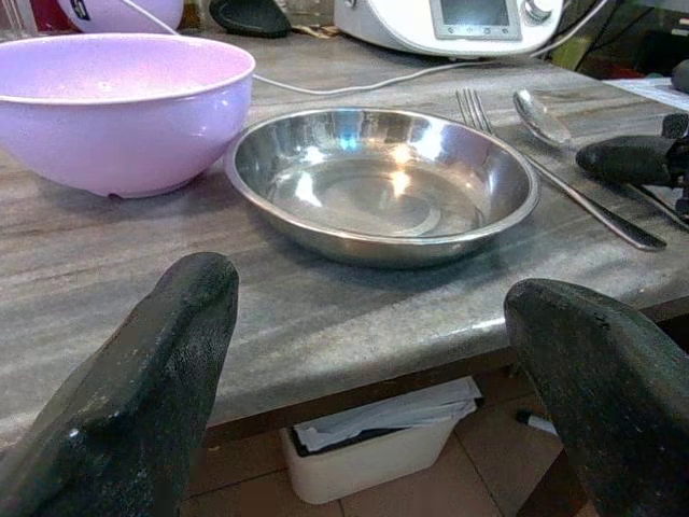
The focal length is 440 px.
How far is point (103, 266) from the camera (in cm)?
18.7
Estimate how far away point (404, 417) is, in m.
0.682
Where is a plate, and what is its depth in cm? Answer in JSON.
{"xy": [381, 179], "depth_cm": 25.9}
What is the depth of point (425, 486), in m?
0.838
